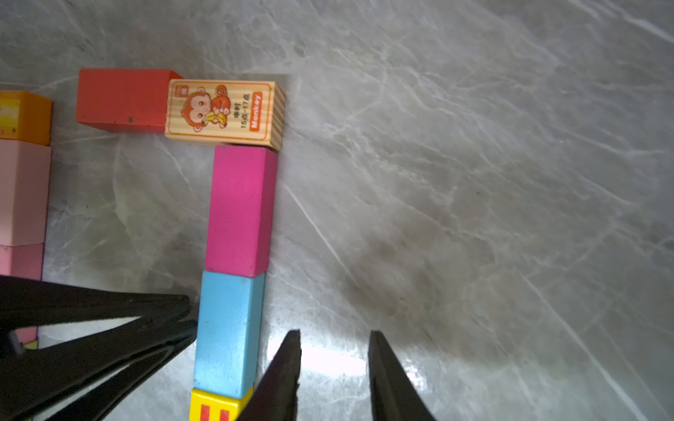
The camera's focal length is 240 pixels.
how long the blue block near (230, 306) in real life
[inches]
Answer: 2.3 inches
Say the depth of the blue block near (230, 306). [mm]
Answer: 120 millimetres
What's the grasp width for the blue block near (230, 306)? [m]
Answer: 0.032 metres
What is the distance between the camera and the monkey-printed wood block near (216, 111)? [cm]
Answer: 12.2 centimetres
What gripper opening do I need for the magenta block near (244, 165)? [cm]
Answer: 3.2 centimetres
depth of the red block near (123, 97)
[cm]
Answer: 13.1 centimetres
